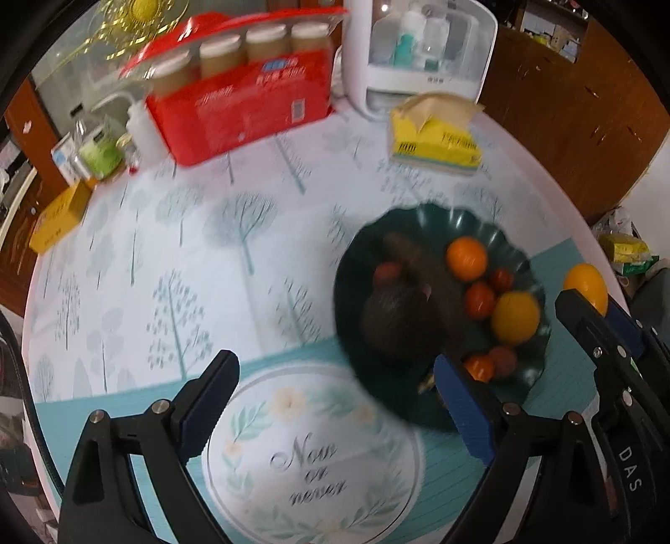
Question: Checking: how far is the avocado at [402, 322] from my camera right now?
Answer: 18.1 centimetres

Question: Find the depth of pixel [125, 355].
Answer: 21.5 centimetres

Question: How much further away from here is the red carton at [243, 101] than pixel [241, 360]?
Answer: 5.9 centimetres

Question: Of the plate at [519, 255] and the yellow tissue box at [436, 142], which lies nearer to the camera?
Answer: The plate

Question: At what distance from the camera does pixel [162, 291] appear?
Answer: 25.1 centimetres

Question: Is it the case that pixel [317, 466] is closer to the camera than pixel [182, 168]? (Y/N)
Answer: Y

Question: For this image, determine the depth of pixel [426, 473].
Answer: 17.6 centimetres

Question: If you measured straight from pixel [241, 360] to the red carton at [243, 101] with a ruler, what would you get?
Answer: 33.9 centimetres

